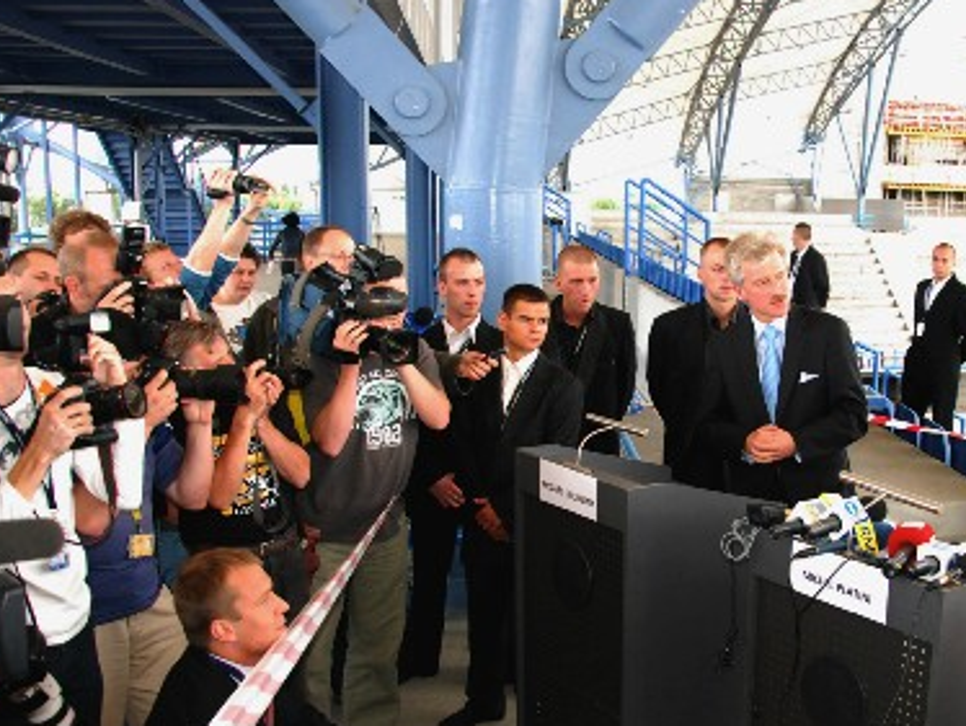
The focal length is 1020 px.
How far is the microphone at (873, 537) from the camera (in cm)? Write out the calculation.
Edge pixels: (849, 537), (889, 537)
Real span across the line of sight: about 9.5 cm
Apparent span = 889 - 849 = 40 px
Distance from the camera = focal length * real span / apparent span = 1020 * 9.5 / 40 = 242.2 cm
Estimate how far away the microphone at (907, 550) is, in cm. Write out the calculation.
Edge pixels: (925, 522), (888, 575)
Real span across the line of sight: about 14.2 cm
Apparent span = sqrt((925 - 888)^2 + (575 - 522)^2) = 65 px
Distance from the camera = focal length * real span / apparent span = 1020 * 14.2 / 65 = 222.8 cm
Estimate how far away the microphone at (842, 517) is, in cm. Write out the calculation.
Edge pixels: (807, 523), (870, 523)
Real span across the line of sight: about 15.0 cm
Apparent span = 870 - 807 = 63 px
Distance from the camera = focal length * real span / apparent span = 1020 * 15.0 / 63 = 242.9 cm
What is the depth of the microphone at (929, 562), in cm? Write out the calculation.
Edge pixels: (939, 540), (924, 579)
Real span across the line of sight: about 8.7 cm
Apparent span = sqrt((939 - 924)^2 + (579 - 540)^2) = 42 px
Distance from the camera = focal length * real span / apparent span = 1020 * 8.7 / 42 = 211.3 cm
